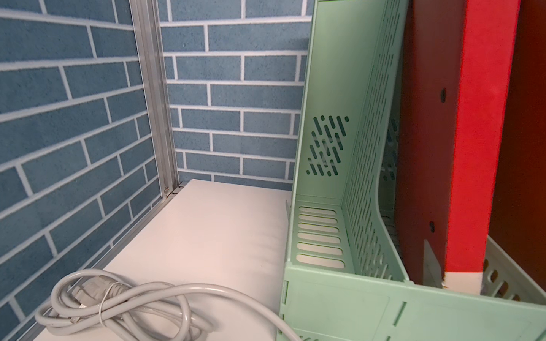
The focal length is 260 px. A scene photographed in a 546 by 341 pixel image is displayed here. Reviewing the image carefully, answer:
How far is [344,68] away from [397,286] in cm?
27.4

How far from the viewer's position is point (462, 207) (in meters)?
0.170

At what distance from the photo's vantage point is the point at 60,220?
0.287 m

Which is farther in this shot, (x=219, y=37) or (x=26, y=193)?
(x=219, y=37)

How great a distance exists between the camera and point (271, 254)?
1.073 ft

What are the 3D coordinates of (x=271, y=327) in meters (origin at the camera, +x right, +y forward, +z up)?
(-0.002, 0.229, -0.140)

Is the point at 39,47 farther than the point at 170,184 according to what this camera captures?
No

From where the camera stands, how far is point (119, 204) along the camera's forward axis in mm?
397

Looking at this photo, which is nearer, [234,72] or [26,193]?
[26,193]

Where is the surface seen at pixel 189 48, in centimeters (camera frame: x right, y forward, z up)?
(-14.9, 45.5, 19.7)

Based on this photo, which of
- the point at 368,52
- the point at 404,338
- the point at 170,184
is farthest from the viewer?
the point at 170,184

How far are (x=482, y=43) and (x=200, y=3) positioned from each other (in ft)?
1.320

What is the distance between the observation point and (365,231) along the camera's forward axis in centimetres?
29.0

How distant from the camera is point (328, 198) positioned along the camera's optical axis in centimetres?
43.4

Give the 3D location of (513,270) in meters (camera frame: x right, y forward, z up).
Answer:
(0.171, 0.207, -0.069)

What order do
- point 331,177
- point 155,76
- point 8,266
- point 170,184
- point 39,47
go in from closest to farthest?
point 8,266, point 39,47, point 331,177, point 155,76, point 170,184

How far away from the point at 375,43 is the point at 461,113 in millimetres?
229

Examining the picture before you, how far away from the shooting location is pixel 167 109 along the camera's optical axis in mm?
491

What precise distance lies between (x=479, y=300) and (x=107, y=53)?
478 mm

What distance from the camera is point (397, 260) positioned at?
20.2 cm

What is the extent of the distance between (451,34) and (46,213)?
402mm

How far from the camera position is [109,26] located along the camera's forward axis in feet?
1.204

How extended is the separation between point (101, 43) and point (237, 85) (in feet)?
0.697
